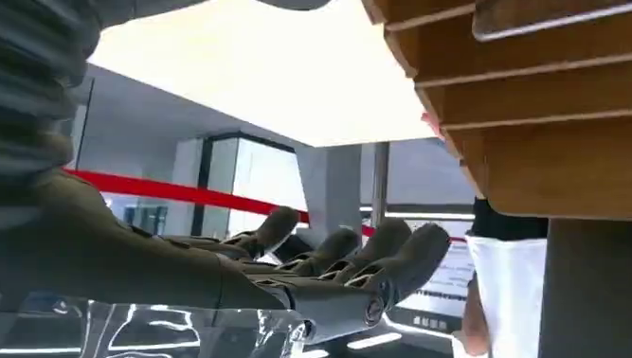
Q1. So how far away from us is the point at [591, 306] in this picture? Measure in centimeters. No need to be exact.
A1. It's about 18 cm away.

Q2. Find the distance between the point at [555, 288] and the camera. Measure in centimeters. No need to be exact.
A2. Maybe 19 cm.

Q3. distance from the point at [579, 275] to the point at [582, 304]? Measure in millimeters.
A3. Close to 13 mm.

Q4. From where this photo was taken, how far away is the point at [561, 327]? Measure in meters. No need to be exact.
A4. It's 0.18 m away.

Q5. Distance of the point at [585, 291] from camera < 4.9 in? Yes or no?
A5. No

